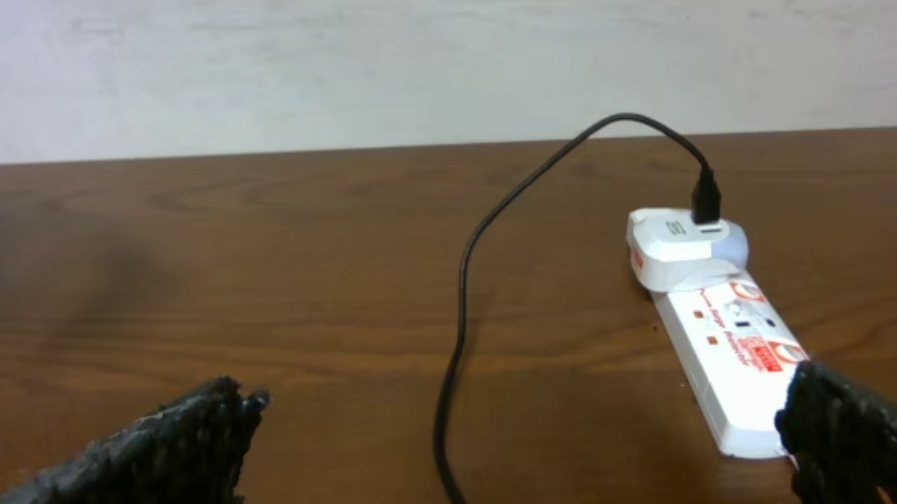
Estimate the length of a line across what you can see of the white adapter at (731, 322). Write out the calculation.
Real size ≈ 6.5 cm
Opposite edges: (675, 349), (768, 305)
Size in the image = sqrt((768 - 675)^2 + (349 - 305)^2) = 103 px
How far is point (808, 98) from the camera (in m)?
0.607
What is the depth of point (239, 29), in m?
0.548
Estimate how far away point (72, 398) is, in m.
0.320
